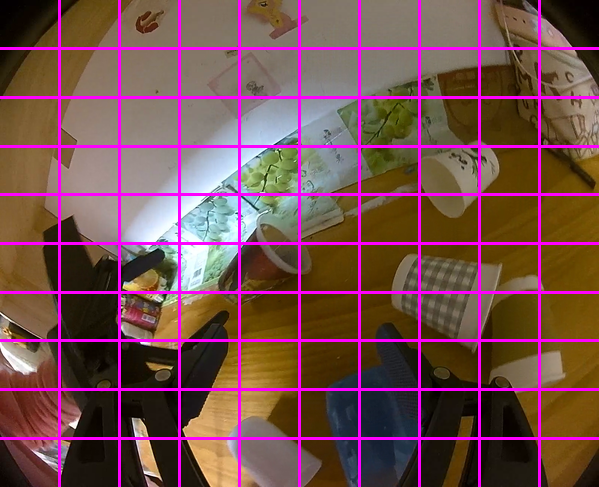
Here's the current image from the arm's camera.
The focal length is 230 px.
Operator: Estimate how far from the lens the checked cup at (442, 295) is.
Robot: Approximately 13.9 cm.
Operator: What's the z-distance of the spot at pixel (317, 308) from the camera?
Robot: Approximately 26.4 cm.
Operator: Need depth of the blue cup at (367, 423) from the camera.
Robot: Approximately 12.9 cm.
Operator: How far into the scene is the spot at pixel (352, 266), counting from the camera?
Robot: Approximately 26.5 cm.
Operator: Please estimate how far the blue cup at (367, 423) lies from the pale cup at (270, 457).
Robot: Approximately 10.1 cm.
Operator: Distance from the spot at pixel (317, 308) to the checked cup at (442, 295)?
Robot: Approximately 15.2 cm.
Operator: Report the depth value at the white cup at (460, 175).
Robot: Approximately 16.7 cm.
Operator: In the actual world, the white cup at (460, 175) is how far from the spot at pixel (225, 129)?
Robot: Approximately 29.8 cm.
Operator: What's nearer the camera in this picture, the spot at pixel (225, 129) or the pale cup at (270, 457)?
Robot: The pale cup at (270, 457).
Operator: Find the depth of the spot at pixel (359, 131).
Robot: Approximately 28.4 cm.
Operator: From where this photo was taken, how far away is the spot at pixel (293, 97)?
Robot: Approximately 24.1 cm.
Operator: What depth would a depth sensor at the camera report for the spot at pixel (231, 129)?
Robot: Approximately 27.3 cm.
